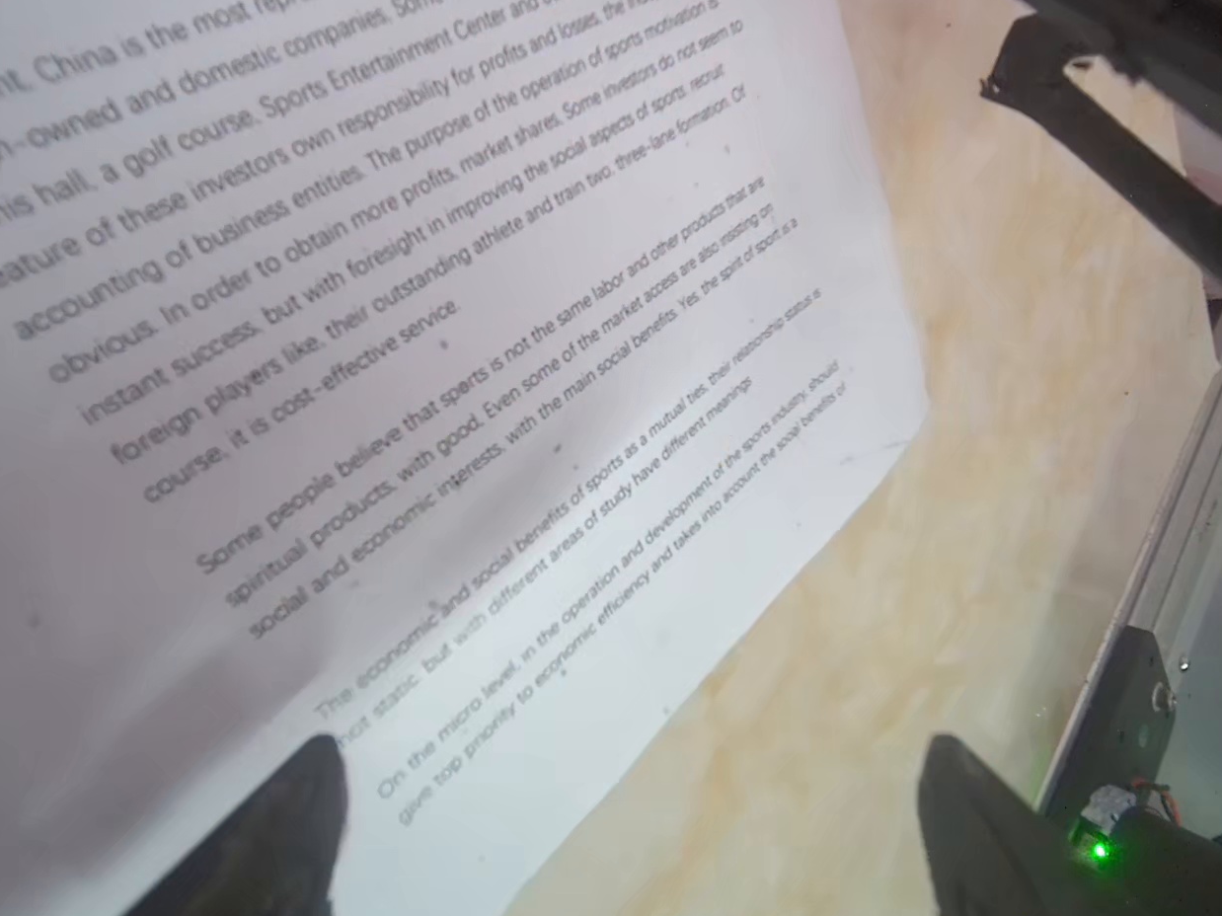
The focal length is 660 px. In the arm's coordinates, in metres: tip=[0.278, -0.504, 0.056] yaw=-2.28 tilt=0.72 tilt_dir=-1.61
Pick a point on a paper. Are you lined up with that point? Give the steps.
Paper: pixel (318, 214)
Going straight down, the gripper lands at: (502, 671)
Gap right in the picture ≈ -0.031 m
Gap up in the picture ≈ 0.076 m
Picture right, in the arm's axes = (cos(yaw), sin(yaw)) = (cos(-2.28), sin(-2.28)) = (-0.651, -0.759)
Picture up, in the arm's axes = (-sin(yaw), cos(yaw)) = (0.759, -0.651)
Move = gap right × picture right + gap up × picture up = -0.031 × (-0.651, -0.759) + 0.076 × (0.759, -0.651) = (0.078, -0.026) m
New position = tip + move = (0.278, -0.504) + (0.078, -0.026) = (0.356, -0.530) m
Distance to move = √(0.078² + (-0.026)²) = 0.082 m
Lined up (within 0.02 m)? 0.082 ≥ 0.02, so no
